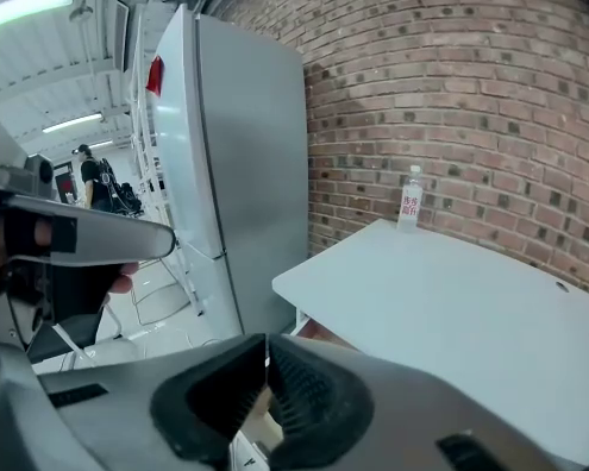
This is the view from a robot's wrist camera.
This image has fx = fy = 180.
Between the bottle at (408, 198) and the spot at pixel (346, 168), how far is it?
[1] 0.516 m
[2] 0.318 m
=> 2
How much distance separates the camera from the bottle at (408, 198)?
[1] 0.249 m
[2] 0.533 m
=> 2
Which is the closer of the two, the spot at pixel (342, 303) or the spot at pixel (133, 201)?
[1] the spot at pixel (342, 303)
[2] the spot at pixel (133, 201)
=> 1
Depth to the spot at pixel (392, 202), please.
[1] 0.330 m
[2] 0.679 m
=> 2
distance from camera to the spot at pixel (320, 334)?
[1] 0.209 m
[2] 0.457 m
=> 2
